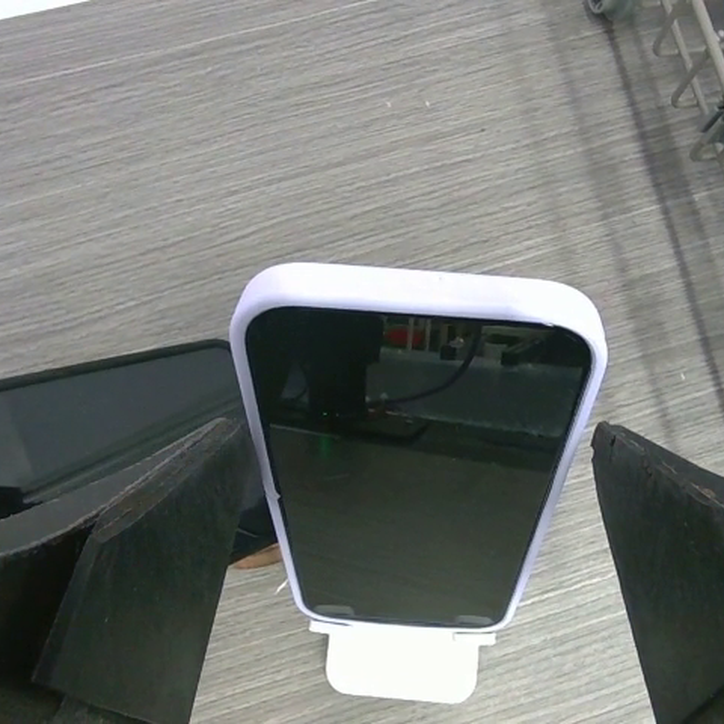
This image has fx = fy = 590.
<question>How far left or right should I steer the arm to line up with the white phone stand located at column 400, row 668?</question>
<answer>Left 1 centimetre</answer>
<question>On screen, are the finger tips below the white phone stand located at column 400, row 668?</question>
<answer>No</answer>
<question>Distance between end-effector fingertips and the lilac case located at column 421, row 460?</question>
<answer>1 centimetre</answer>
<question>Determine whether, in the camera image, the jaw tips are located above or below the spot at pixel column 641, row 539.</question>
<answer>Above</answer>
